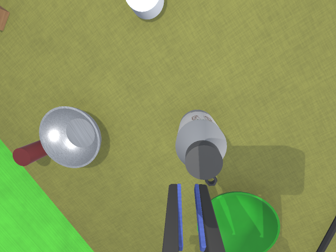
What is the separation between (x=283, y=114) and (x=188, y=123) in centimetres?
15.5

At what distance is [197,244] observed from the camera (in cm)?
31.3

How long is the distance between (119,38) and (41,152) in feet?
0.694

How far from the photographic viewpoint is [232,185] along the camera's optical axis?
0.921ft

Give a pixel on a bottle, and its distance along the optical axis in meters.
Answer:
[201,148], 0.140 meters

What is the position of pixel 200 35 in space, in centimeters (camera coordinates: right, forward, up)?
(4.4, 23.7, 12.1)

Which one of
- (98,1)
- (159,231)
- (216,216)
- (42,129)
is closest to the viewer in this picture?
(98,1)

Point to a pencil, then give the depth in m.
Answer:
(328,237), 0.274 m

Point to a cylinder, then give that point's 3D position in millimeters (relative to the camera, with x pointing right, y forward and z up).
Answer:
[29,154], at (-201, 258, -40)

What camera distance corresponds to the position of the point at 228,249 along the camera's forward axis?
11.25 inches

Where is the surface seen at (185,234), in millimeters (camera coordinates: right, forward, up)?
(31, 311, -190)

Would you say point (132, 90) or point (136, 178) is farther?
point (136, 178)

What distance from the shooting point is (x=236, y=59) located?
9.40 inches

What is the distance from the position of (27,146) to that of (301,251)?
46.5 cm

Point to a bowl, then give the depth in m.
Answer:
[245,222], 0.288 m

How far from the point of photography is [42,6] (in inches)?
9.92

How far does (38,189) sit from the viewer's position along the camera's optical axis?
530mm

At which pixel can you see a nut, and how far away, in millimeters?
[212, 182], 278 millimeters

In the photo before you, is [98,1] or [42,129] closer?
[98,1]

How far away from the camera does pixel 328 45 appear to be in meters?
0.223

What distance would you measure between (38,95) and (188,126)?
10.05 inches

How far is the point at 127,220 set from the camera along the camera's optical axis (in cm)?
31.8
